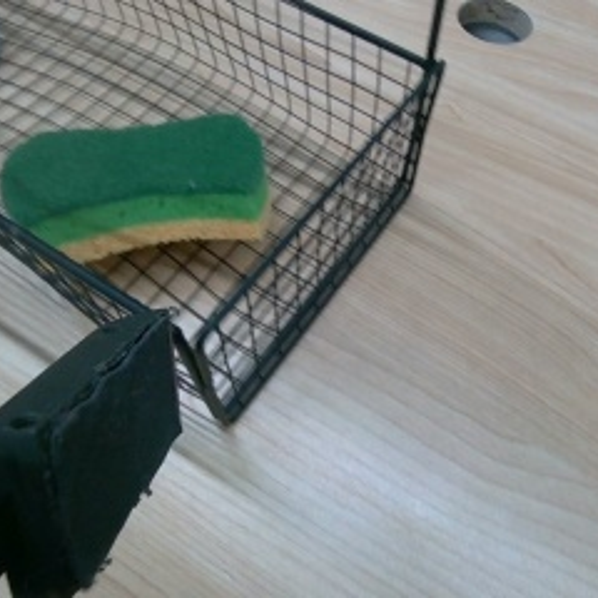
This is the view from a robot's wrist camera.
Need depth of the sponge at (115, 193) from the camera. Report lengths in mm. 201 millimetres.
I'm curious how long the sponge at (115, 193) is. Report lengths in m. It comes to about 0.096 metres.
